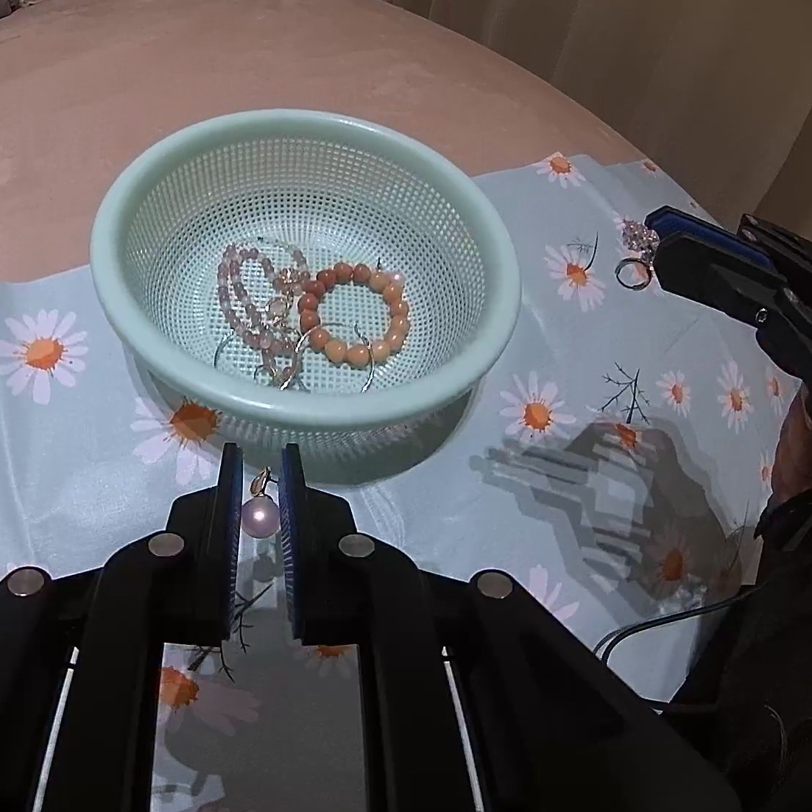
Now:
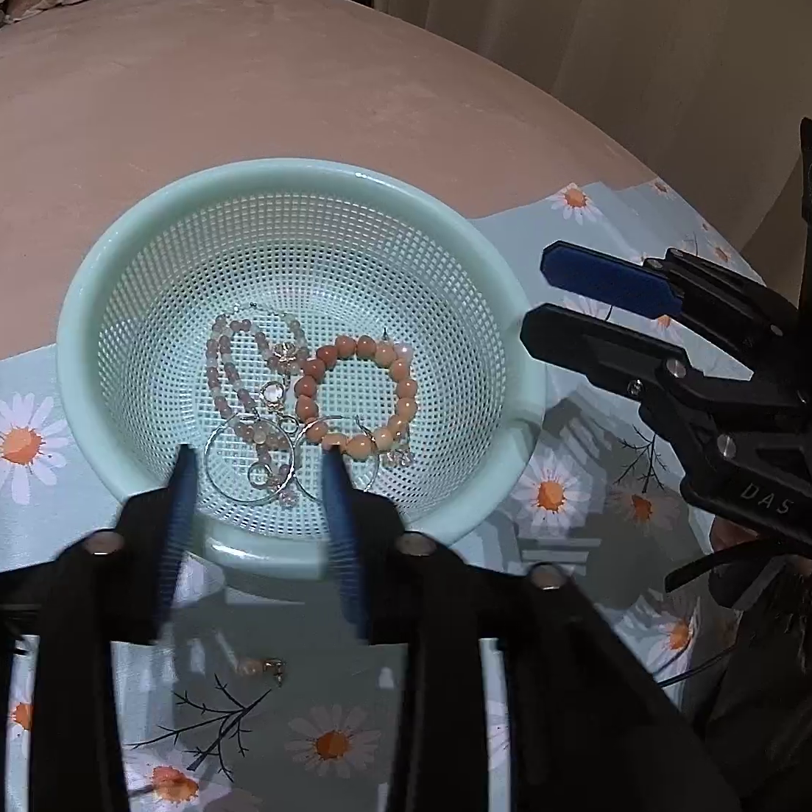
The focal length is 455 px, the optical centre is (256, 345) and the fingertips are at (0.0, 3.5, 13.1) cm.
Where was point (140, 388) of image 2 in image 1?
[158, 302]
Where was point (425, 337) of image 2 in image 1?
[415, 268]
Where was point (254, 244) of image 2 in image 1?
[262, 185]
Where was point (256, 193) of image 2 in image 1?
[264, 137]
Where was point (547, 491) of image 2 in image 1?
[533, 411]
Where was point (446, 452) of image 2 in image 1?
[434, 359]
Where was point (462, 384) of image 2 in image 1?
[445, 307]
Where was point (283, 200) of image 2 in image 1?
[288, 145]
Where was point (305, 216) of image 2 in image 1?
[308, 160]
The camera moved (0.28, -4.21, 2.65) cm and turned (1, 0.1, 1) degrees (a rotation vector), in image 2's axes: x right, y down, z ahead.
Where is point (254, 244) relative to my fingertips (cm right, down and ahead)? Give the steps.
In image 1: (262, 185)
Lens distortion: too large to triangulate
Depth ≈ 26.3 cm
Right of the camera = (x − centre x) × depth / focal length = (254 − 256) × 26.3 / 455 = -0.1 cm
Down from the camera = (y − centre y) × depth / focal length = (244 − 345) × 26.3 / 455 = -5.8 cm
Offset = (right, down, depth) − fingertips = (-0.1, -5.8, 26.3) − (0.0, 3.5, 13.1) = (-0.1, -9.3, 13.2) cm
Would closing now pinch that exact spot? no
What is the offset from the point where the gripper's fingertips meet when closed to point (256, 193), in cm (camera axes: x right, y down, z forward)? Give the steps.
In image 1: (264, 137)
Lens distortion: too large to triangulate
Depth ≈ 23.9 cm
Right of the camera ≈ 0.0 cm
Down from the camera ≈ -8.3 cm
Offset = (right, down, depth) − fingertips = (0.0, -8.3, 23.9) − (0.0, 3.5, 13.1) = (0.0, -11.8, 10.8) cm
Would closing now pinch that exact spot? no
